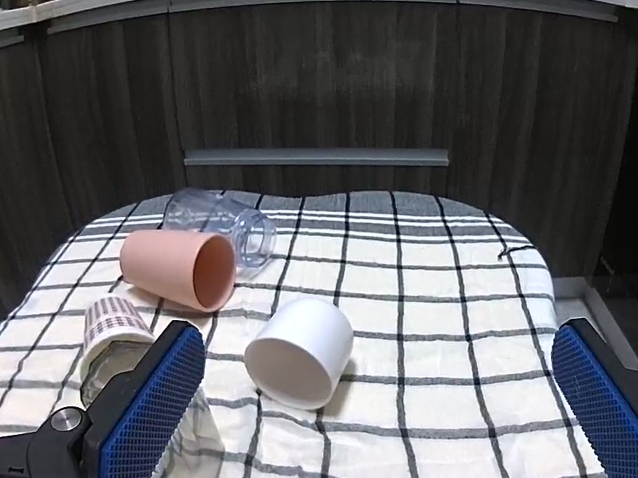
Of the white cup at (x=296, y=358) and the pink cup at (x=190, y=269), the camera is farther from the pink cup.
